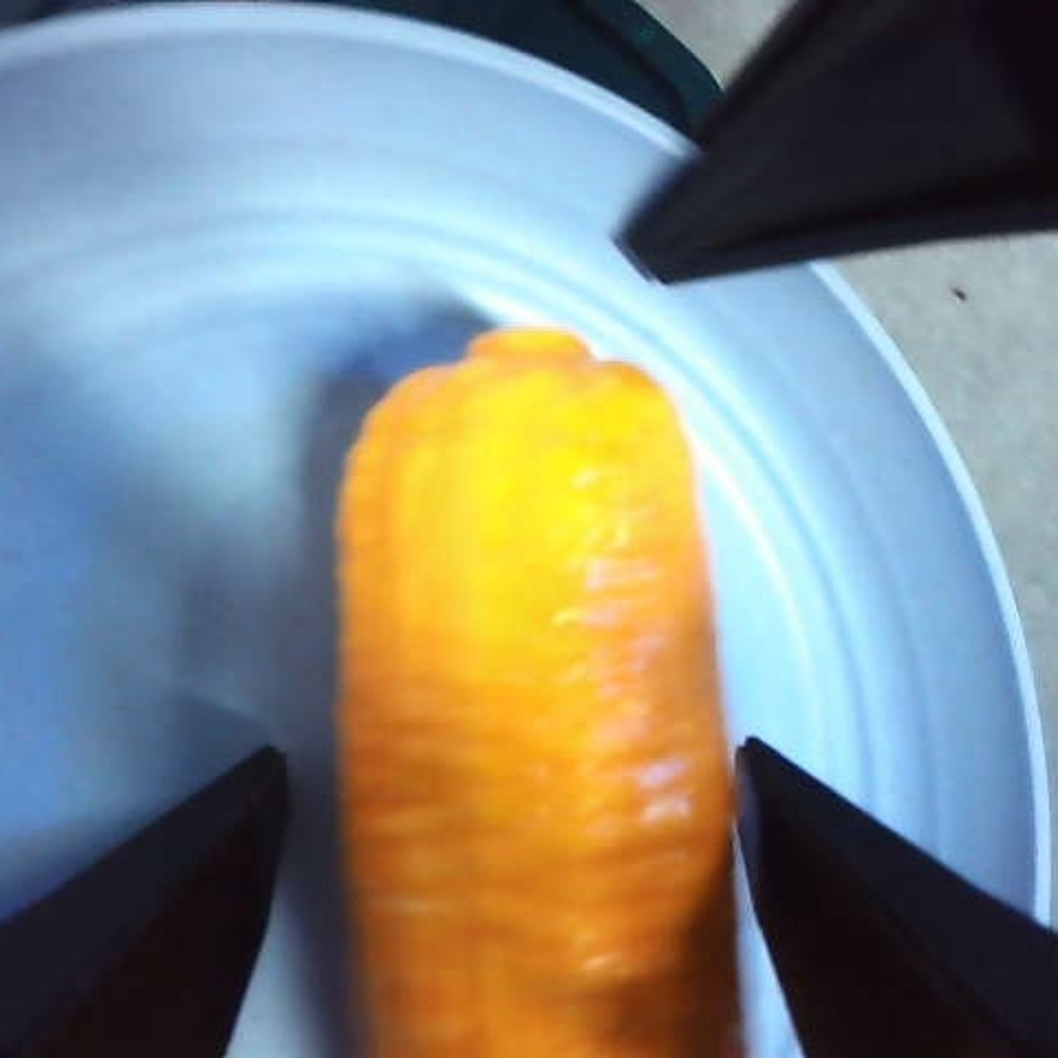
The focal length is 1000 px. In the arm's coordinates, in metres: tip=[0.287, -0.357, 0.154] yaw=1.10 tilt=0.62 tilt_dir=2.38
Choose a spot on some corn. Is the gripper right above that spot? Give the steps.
Corn: pixel (534, 706)
Where the gripper would land: (523, 770)
Offset right in the image ≈ -0.005 m
Offset up in the image ≈ 0.007 m
Image right, in the arm's axes = (cos(yaw), sin(yaw)) = (cos(1.10), sin(1.10)) = (0.454, 0.891)
Image up, in the arm's axes = (-sin(yaw), cos(yaw)) = (-0.891, 0.454)
Move = offset right · image right + offset up · image up = -0.005 · (0.454, 0.891) + 0.007 · (-0.891, 0.454) = (-0.009, -0.001) m
Goal = tip + move = (0.287, -0.357) + (-0.009, -0.001) = (0.278, -0.358) m
Distance to move = √((-0.009)² + (-0.001)²) = 0.009 m
Lined up (within 0.02 m)? 0.009 < 0.02, so yes
